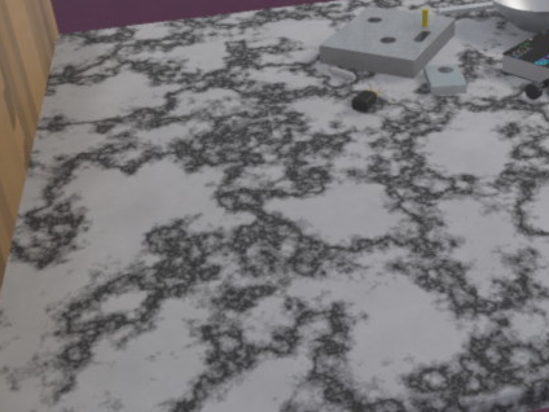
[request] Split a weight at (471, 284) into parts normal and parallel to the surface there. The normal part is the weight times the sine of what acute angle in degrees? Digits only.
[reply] 90
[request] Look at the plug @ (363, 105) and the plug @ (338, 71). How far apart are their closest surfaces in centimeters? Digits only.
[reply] 5.1
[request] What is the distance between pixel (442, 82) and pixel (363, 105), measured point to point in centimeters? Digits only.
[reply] 13.0
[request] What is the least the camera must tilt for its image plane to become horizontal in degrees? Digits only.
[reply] 56
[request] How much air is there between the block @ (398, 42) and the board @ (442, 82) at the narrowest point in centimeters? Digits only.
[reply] 0.8
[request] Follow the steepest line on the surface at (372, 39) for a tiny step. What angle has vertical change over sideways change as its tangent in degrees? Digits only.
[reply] 0
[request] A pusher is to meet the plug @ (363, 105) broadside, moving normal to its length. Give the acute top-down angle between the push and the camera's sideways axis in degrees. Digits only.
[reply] 36
